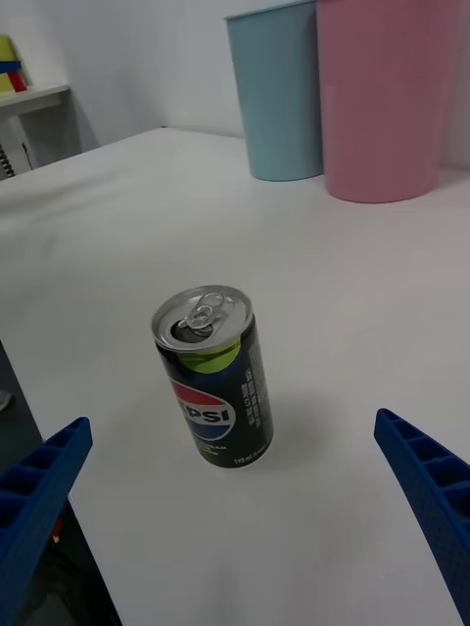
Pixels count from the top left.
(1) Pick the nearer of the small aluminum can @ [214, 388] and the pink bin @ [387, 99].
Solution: The small aluminum can.
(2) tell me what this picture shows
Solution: an opened pepsi can stands on a white table between two blue gripper fingers, with a light blue bin and a pink bin behind it.
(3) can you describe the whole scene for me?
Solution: a small dark pepsi can sits on a white tabletop, with blue gripper fingers spread on either side of the view. behind it, a light blue bin and a pink bin stand near a pale wall. at the far left there's a white surface with something yellow, blue and red on it.
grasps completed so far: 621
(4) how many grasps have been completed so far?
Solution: 621 grasps have been completed so far.
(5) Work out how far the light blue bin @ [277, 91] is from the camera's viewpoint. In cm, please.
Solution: 52.6 centimetres.
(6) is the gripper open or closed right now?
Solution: it's open
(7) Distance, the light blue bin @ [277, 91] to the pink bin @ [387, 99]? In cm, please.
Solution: 16.8 centimetres.
